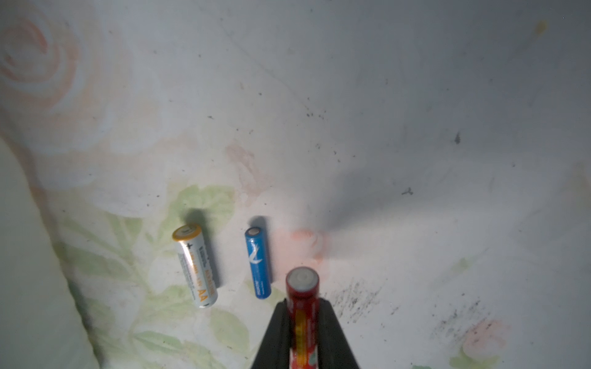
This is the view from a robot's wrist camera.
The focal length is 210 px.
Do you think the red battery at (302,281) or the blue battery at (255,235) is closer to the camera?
red battery
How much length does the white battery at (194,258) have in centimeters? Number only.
5.0
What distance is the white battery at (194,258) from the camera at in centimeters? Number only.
11.2
